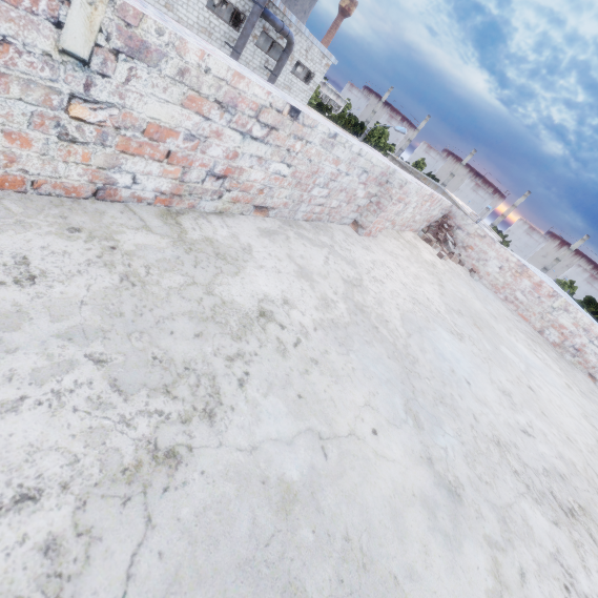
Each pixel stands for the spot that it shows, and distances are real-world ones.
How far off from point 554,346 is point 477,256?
229 cm

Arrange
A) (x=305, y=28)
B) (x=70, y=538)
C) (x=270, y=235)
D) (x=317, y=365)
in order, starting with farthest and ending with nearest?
(x=305, y=28)
(x=270, y=235)
(x=317, y=365)
(x=70, y=538)

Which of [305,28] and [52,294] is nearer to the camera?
[52,294]

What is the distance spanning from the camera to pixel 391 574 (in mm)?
1152

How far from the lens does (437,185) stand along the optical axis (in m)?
41.3

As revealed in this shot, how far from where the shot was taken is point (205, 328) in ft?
4.64

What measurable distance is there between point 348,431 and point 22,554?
113 centimetres

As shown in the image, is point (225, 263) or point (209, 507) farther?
point (225, 263)

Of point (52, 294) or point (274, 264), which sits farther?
point (274, 264)

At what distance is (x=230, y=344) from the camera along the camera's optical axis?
56.7 inches

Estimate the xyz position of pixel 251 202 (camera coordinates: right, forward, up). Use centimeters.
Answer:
(-34, 238, 69)

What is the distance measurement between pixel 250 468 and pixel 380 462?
2.17 feet

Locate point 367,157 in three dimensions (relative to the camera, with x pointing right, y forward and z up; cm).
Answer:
(61, 300, 128)

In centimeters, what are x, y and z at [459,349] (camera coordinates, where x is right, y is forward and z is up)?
(152, 323, -47)

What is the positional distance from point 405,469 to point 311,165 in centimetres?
206

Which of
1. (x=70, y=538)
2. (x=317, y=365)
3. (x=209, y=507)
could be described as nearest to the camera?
(x=70, y=538)

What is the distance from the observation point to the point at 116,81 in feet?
4.02

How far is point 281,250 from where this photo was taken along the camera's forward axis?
2.39 meters

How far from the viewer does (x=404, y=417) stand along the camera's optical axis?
185cm

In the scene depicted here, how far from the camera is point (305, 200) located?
2858 millimetres

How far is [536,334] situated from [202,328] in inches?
289

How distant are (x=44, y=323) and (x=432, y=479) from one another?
1.71 metres

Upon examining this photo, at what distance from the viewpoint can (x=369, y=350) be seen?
2.14 metres
